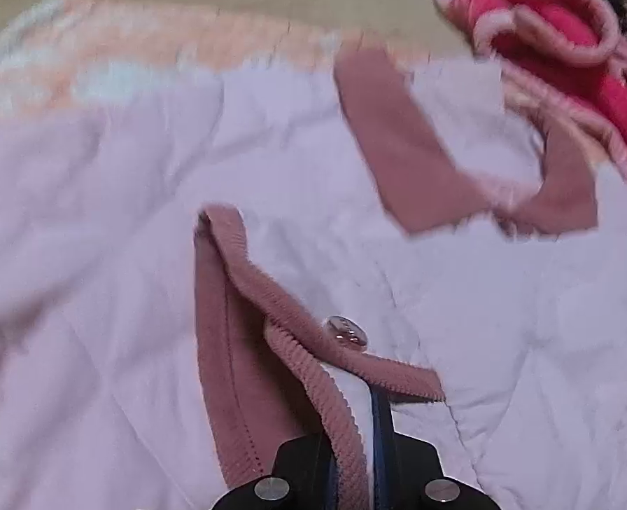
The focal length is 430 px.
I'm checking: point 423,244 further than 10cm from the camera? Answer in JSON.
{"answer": true}
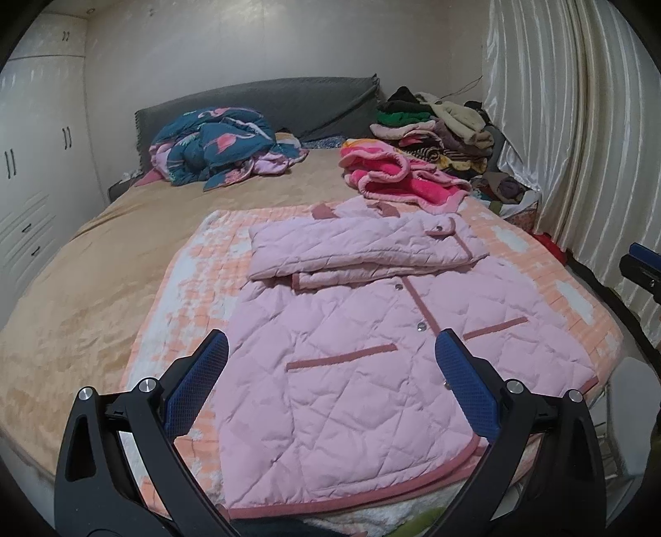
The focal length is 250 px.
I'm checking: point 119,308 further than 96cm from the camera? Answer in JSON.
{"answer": false}
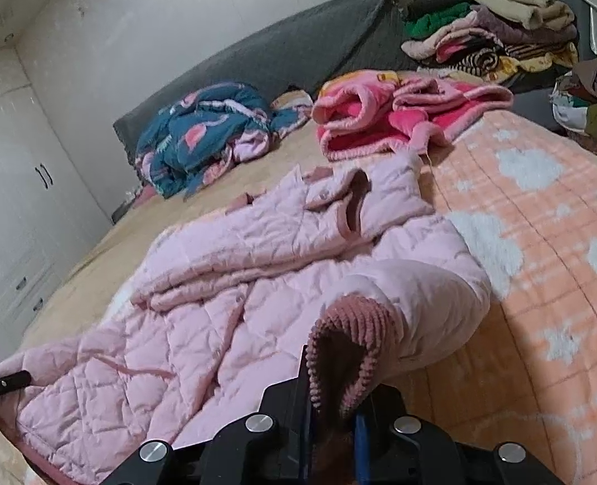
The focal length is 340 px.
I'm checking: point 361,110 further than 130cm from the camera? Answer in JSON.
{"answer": false}
